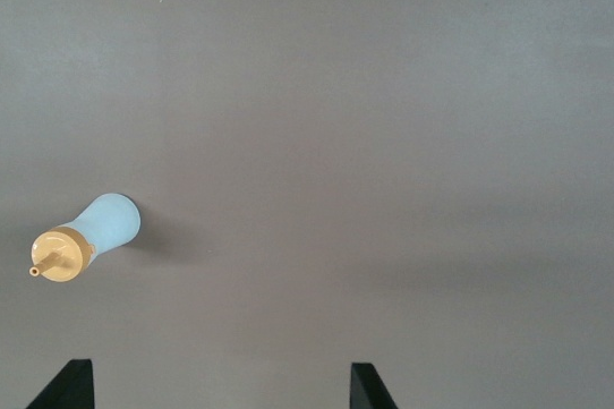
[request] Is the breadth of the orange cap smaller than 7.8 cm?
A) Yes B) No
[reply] A
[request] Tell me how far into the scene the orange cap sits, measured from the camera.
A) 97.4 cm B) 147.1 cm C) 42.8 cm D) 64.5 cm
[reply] C
